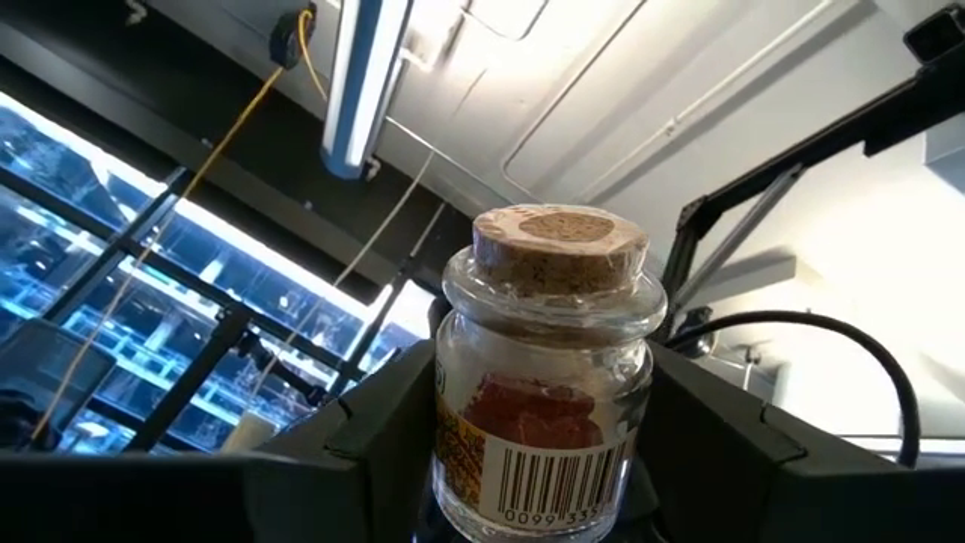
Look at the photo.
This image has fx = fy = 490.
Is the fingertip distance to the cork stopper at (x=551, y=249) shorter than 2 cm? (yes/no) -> No.
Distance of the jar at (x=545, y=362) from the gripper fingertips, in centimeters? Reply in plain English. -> The jar at (x=545, y=362) is located 3.3 cm from the end effector's fingertips.
